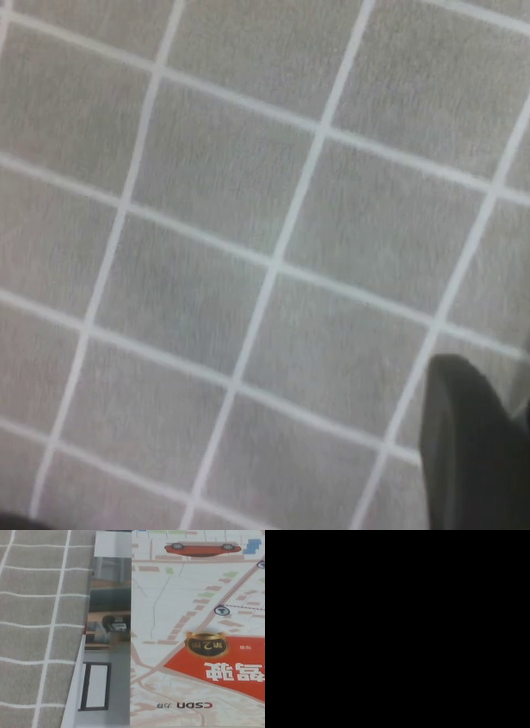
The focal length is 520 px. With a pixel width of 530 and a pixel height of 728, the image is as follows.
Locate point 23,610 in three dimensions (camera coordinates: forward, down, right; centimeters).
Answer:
(39.3, -1.3, -8.1)

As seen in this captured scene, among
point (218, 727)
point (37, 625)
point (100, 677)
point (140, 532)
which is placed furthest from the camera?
point (140, 532)

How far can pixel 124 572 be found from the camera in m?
0.416

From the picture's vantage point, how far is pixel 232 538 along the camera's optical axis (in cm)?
42.8

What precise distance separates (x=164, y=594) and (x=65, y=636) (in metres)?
0.075

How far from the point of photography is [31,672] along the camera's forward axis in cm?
33.7

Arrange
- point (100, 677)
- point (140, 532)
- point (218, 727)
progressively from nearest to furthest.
point (218, 727) < point (100, 677) < point (140, 532)

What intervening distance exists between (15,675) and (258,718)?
0.158 metres

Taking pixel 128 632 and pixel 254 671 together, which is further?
pixel 128 632

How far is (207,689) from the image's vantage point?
0.280 meters

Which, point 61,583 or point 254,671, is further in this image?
point 61,583

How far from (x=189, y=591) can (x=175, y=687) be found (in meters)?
0.102

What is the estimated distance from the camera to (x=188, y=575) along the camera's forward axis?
38.4 centimetres

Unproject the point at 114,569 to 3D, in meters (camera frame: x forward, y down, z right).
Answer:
(0.419, -0.047, -0.015)

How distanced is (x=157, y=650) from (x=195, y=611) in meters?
0.048

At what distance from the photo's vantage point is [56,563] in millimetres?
446

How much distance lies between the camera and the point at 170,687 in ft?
0.929

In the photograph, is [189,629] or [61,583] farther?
[61,583]

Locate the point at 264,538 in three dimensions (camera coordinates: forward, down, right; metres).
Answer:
(0.425, -0.072, 0.106)

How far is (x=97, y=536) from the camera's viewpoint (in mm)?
470

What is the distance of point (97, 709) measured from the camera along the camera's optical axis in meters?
0.297

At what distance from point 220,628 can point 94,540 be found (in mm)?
189

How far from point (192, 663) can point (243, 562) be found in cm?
12.9
